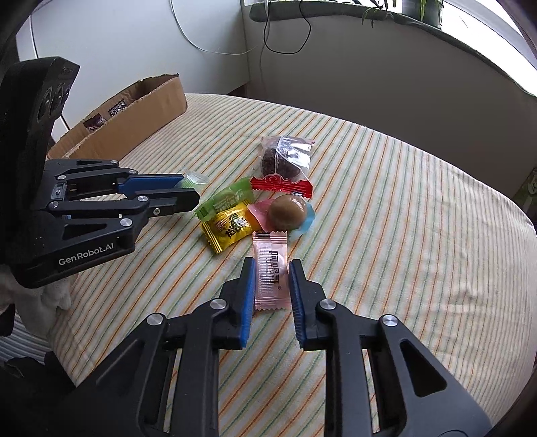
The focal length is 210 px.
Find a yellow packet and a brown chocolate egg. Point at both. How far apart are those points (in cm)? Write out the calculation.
Yellow packet: pixel (234, 223), depth ≈ 14.7 cm
Brown chocolate egg: pixel (288, 211), depth ≈ 14.3 cm
Offset across the image ≈ 3.9 cm
Depth offset = 14.7 - 14.3 = 0.4 cm
Straight-line distance = √(offset across the image² + depth offset²) = √(3.9² + 0.4²) = 3.9 cm
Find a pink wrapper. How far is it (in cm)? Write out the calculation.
Position in the image: (269, 244)
Opposite edges: (270, 232), (272, 309)
Apparent span = √((272 - 270)² + (309 - 232)²) = 77 px
Actual span ≈ 4.9 cm
Depth = focal length × actual span / apparent span = 210 × 4.9 / 77 = 13.4 cm
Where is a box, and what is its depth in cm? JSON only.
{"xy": [129, 117], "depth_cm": 20.6}
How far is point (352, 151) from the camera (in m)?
0.199
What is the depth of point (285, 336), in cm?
10.8
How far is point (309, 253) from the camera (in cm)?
14.0
